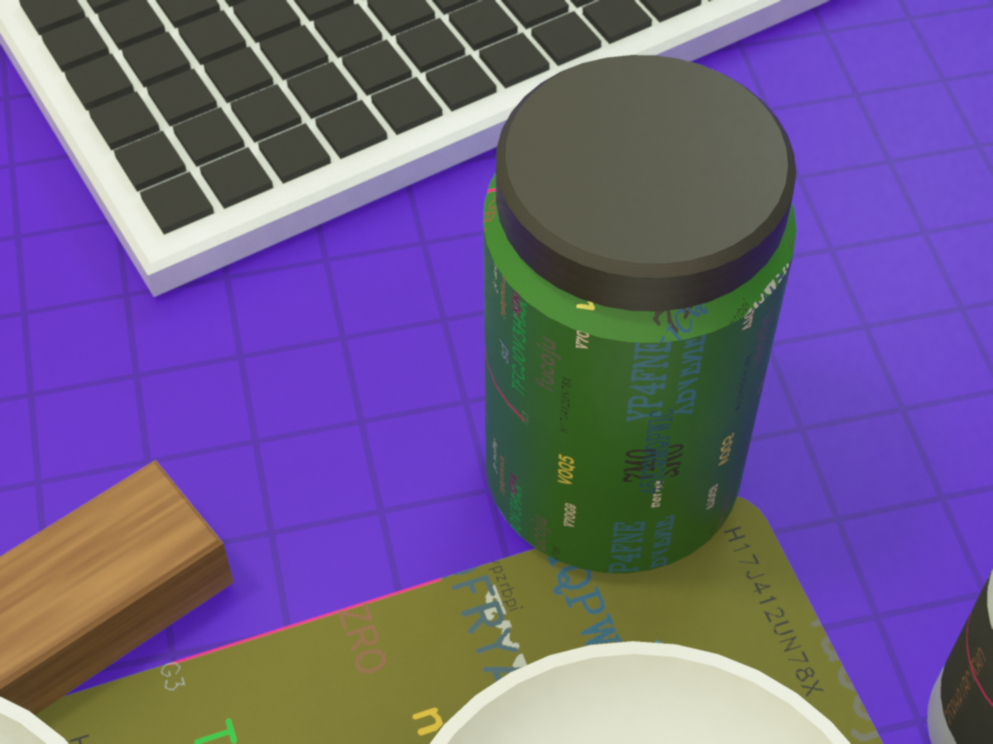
The vector from the spot at 840,408 to the jar near 630,306 has a length of 14 cm.
Behind the spot at 559,364, at a greater camera distance, sits the spot at 116,494, by 6 cm.
The jar near 630,306 is at a depth of 34 cm.
The depth at the spot at 840,408 is 46 cm.
A string stretched from the spot at 559,364 to the spot at 731,531 would measure 10 cm.
Measured from the camera, the farther of the spot at 731,531 and the spot at 498,121 is the spot at 498,121.
The spot at 231,137 sits 50 cm from the camera.
Relative to the camera, the spot at 862,393 sits at a depth of 46 cm.
